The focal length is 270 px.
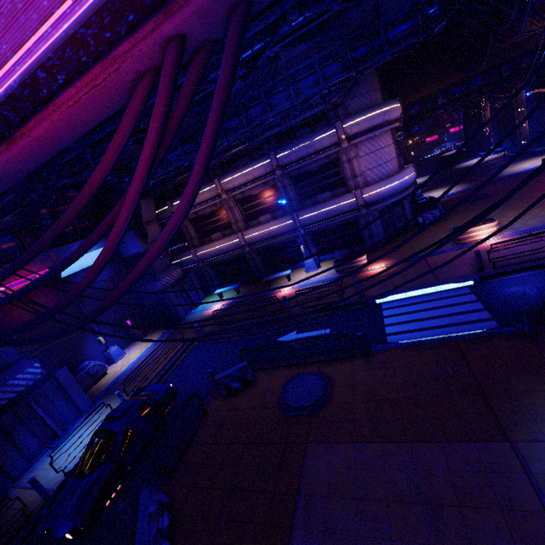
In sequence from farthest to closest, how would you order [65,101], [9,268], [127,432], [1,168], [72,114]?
[127,432], [9,268], [1,168], [72,114], [65,101]

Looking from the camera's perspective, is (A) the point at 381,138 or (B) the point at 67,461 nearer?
(B) the point at 67,461

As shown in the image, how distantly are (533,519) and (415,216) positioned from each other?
6418 millimetres

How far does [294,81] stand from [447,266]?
38.9ft

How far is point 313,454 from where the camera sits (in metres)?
7.79

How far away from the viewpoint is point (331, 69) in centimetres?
1110

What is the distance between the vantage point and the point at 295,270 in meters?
23.5

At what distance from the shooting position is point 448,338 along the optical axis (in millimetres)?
9844

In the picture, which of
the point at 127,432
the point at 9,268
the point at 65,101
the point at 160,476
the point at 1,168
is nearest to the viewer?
the point at 65,101

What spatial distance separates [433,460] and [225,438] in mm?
6416

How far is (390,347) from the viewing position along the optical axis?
1052 cm

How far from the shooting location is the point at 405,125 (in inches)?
1053

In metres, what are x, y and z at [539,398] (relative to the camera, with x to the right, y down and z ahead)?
(6.74, 3.17, 6.88)

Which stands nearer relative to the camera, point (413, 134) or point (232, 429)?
point (232, 429)

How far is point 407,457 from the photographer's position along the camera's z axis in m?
6.78

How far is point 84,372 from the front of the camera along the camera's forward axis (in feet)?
56.3

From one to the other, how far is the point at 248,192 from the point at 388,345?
53.6ft

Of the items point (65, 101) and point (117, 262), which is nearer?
point (65, 101)

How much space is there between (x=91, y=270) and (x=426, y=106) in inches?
1269

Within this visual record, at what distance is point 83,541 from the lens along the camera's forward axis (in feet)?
27.1

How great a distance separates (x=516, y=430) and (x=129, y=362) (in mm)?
20286

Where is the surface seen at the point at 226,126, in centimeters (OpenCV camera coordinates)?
(-223, -703, 1311)

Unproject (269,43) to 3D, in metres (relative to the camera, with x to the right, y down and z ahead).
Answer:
(-0.05, -3.99, 4.74)
